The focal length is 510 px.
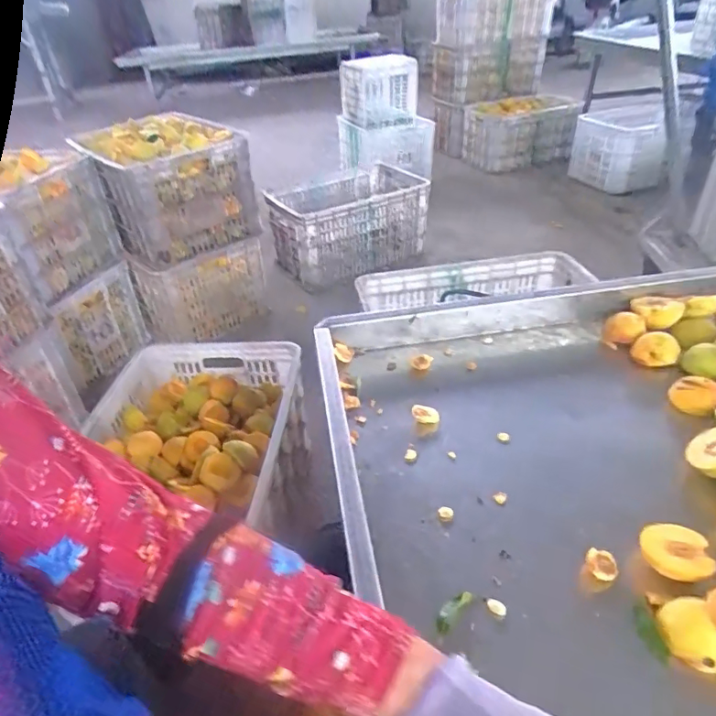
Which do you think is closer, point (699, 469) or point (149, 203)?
point (699, 469)

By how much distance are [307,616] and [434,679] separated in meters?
0.081

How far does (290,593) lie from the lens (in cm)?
31.1

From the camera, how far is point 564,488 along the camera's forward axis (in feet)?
1.821

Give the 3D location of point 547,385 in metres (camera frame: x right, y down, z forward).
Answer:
(0.255, 0.038, 0.708)

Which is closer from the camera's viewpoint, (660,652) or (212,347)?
(660,652)

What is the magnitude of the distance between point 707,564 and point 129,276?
1526 mm

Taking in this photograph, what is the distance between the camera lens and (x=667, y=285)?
0.820 metres

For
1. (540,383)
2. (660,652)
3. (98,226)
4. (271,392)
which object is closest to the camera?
(660,652)

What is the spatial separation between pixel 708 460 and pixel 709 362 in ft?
0.663

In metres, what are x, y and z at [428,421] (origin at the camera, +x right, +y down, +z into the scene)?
(0.086, 0.079, 0.637)

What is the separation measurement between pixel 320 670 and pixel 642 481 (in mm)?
421

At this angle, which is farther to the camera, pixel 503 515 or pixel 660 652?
pixel 503 515

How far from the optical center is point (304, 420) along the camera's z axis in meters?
1.037

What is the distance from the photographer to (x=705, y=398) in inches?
24.91

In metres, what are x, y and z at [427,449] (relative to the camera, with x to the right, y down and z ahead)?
(0.081, 0.108, 0.608)

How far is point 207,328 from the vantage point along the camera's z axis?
1602 millimetres

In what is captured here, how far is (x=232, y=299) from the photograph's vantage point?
1.559 metres

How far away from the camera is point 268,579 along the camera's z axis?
31.6 centimetres

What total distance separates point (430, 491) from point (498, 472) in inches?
3.17

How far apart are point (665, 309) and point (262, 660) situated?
2.421 ft

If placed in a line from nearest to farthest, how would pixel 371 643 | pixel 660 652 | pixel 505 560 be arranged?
pixel 371 643 → pixel 660 652 → pixel 505 560

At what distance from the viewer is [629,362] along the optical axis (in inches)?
29.32
